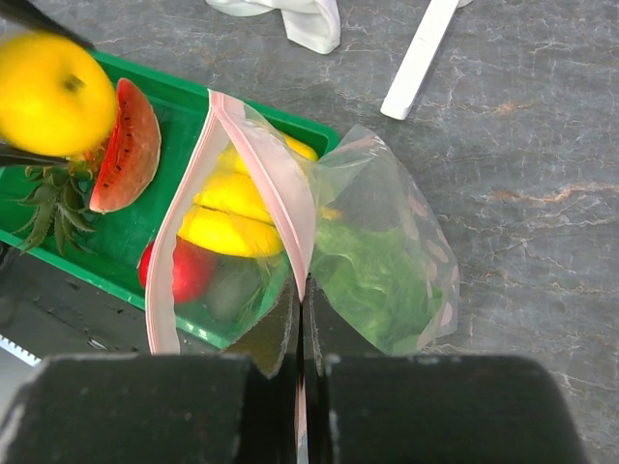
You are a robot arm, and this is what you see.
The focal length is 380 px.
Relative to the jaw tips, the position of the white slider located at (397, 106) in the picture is higher.
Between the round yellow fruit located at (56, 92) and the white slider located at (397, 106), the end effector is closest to the round yellow fruit.
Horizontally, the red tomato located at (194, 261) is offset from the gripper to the left.
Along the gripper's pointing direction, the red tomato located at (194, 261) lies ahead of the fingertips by 14 cm.
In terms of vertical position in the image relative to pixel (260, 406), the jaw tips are further up.
